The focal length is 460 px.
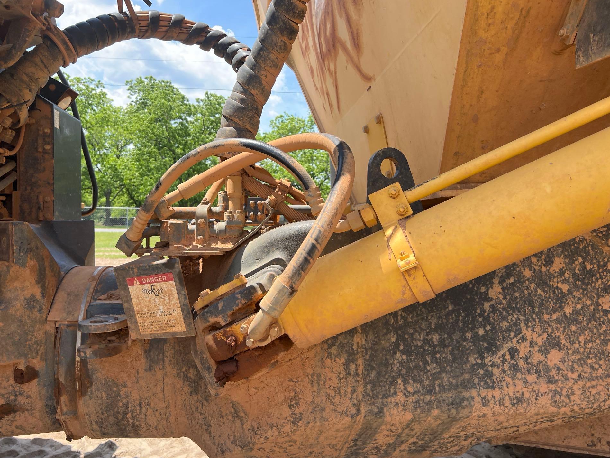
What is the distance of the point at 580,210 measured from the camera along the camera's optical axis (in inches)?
45.7

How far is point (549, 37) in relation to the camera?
131cm

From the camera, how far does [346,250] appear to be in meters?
1.39

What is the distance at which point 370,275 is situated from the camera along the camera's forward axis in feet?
4.24

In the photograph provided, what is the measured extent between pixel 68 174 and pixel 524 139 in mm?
2552

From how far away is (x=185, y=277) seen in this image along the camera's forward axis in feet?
5.98

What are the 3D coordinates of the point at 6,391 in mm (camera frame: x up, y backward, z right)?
(-617, -1736, -1136)

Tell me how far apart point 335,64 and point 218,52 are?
3.40 meters

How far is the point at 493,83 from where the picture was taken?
1410 mm

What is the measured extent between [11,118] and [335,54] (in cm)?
172

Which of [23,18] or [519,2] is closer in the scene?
[519,2]

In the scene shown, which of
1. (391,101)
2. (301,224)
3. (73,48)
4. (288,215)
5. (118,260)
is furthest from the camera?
(118,260)

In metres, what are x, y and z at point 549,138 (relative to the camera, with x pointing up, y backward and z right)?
(0.24, -1.22, 0.64)

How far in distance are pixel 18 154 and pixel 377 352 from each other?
89.2 inches

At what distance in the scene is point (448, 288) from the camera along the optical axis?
1.29 metres

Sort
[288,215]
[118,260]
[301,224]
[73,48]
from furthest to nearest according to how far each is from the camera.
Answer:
[118,260] > [73,48] > [288,215] > [301,224]

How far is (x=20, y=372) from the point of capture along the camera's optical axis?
1.74 m

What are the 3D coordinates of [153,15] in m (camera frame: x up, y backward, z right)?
(2.25, -4.87, -1.60)

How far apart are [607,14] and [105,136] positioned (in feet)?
107

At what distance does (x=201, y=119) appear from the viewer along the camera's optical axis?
27.0 metres

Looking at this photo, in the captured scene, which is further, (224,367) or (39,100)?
(39,100)

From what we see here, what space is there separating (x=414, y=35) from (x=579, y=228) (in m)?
0.83

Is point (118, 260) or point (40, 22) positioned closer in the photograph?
point (40, 22)
